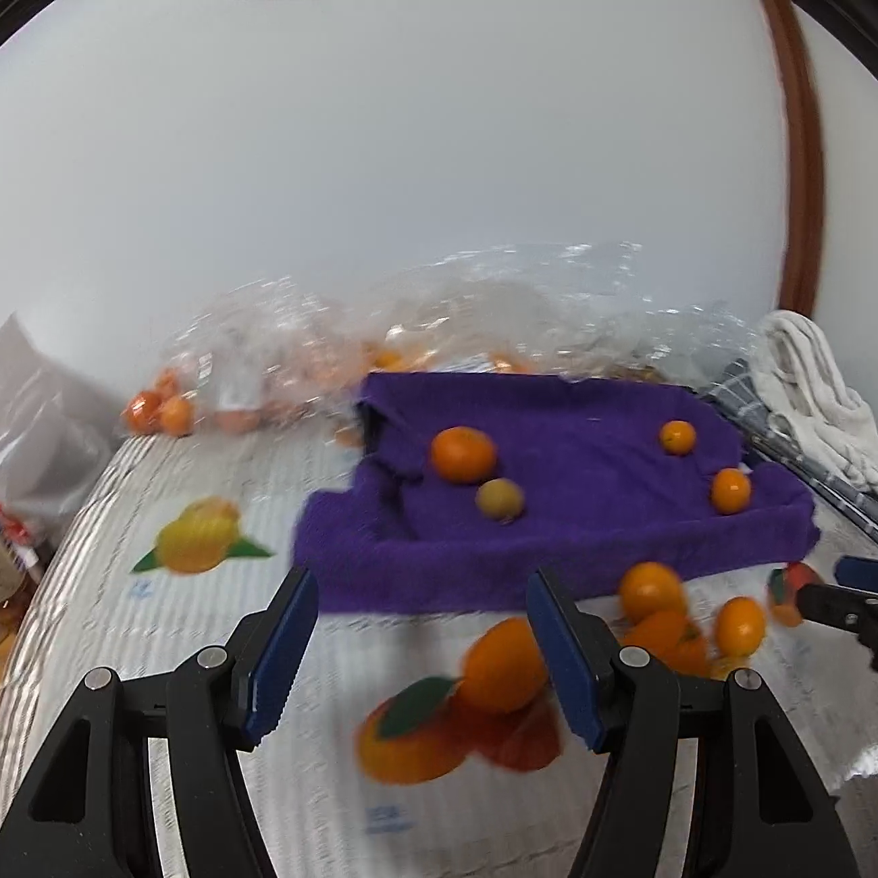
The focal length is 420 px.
Between the purple towel at x=404, y=541 and the orange fruit at x=461, y=452, which is nearer the lens?

The purple towel, it seems.

Tell me how wide the orange fruit at x=461, y=452 is.

Something like 4.3 centimeters.

